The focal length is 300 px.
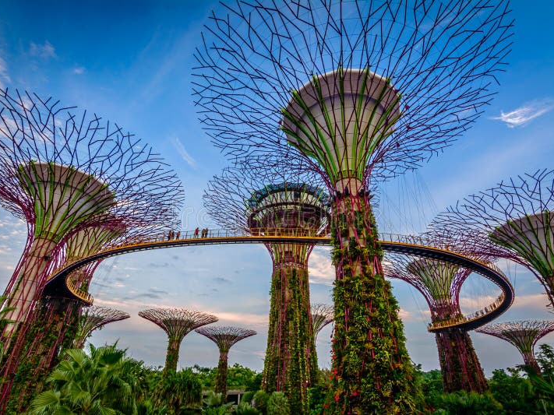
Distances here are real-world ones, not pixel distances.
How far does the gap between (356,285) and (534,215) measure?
55.7ft

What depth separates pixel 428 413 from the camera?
7394mm

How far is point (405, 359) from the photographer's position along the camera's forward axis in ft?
25.3

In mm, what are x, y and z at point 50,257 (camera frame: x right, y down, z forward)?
(-10902, 2393, 14573)

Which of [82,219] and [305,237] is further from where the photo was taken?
[305,237]

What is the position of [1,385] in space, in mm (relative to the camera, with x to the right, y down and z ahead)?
(-11898, 7697, 13062)

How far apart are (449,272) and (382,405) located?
22.4 meters

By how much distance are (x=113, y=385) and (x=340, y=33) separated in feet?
36.4

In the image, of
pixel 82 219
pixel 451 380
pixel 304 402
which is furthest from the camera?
pixel 451 380

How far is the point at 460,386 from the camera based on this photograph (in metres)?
24.0

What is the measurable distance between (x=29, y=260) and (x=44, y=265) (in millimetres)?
594

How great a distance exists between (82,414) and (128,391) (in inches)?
49.3

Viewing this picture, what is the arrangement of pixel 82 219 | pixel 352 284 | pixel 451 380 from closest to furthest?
pixel 352 284
pixel 82 219
pixel 451 380

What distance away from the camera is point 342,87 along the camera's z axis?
9.81 m

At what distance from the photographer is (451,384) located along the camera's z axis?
24.6 meters

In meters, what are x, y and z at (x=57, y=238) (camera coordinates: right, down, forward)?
(-10.69, 1.51, 14.75)

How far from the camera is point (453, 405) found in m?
12.9

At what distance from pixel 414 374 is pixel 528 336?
116ft

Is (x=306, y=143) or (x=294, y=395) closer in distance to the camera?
(x=306, y=143)

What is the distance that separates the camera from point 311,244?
73.5 ft

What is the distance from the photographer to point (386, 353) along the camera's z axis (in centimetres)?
731

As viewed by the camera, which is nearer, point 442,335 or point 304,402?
point 304,402

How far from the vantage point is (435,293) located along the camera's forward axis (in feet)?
85.3
